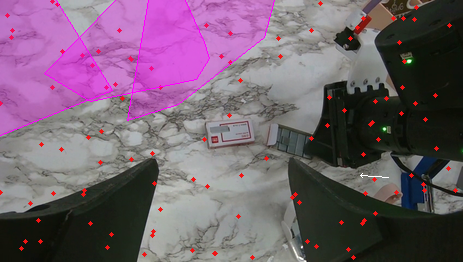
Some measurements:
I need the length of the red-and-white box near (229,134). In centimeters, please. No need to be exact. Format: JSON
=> {"result_cm": 7}
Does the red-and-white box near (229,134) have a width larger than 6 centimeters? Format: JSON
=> {"result": false}
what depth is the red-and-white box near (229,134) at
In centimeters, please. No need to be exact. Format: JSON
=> {"result_cm": 34}
